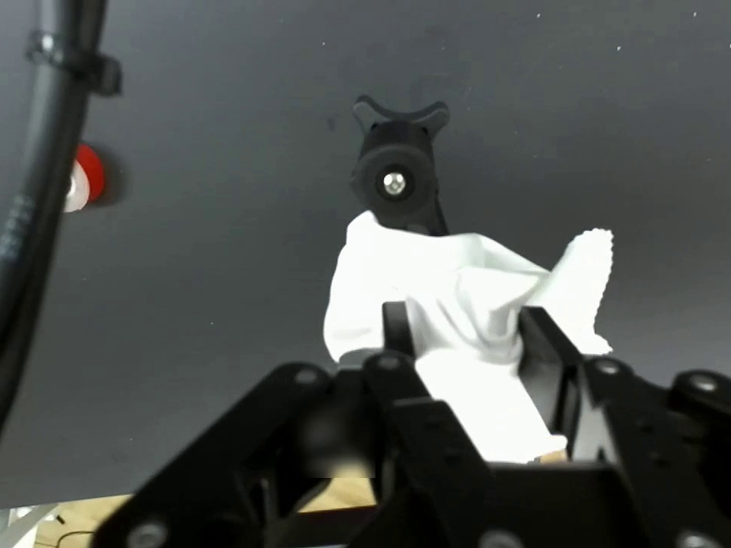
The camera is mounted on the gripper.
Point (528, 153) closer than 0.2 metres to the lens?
no
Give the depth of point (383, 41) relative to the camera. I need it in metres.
0.367
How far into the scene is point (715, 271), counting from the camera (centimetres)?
43.3
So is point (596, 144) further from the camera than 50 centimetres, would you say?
no
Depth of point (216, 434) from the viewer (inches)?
3.9
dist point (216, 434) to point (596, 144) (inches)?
14.4
